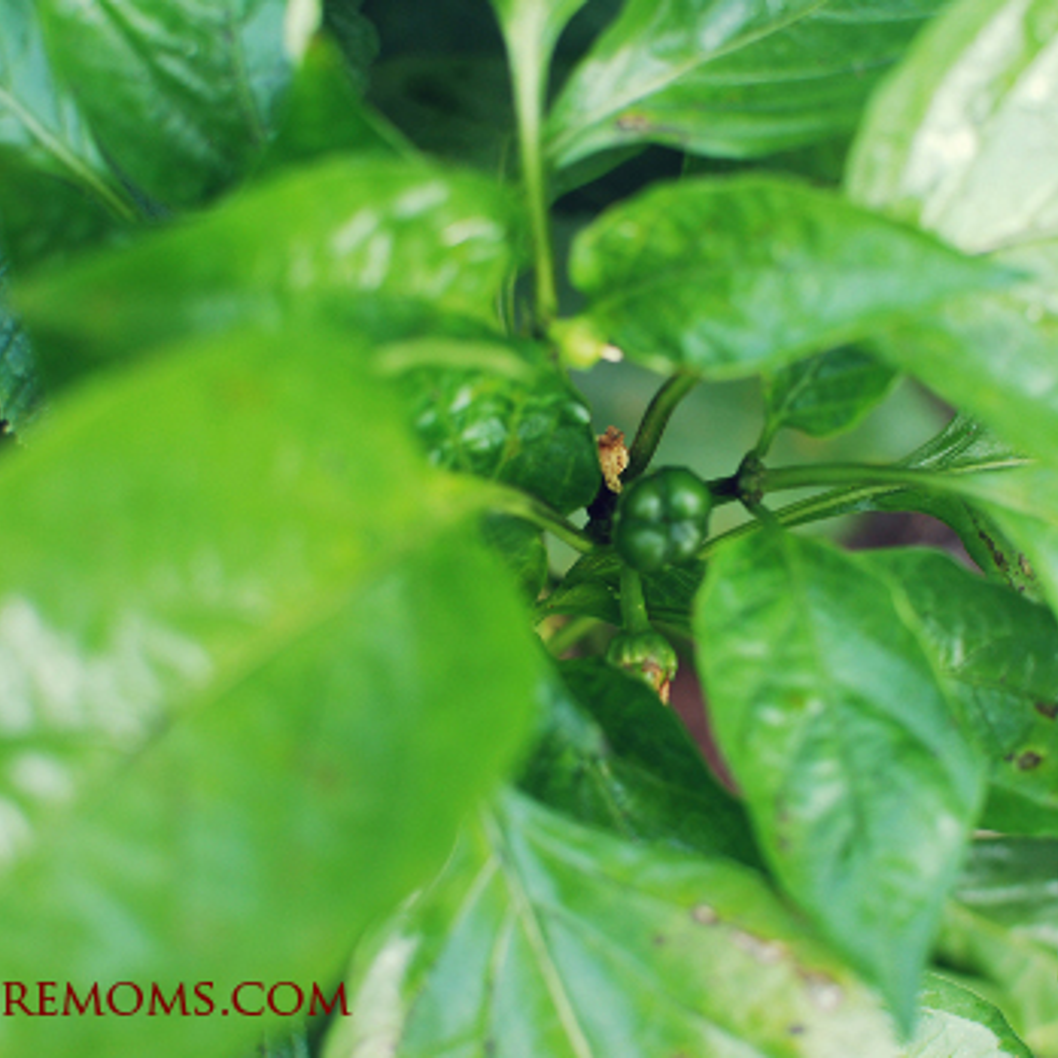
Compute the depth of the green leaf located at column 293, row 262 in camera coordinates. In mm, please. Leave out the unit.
172

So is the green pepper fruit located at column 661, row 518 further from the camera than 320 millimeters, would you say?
nope

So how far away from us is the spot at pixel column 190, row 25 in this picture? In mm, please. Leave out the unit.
209

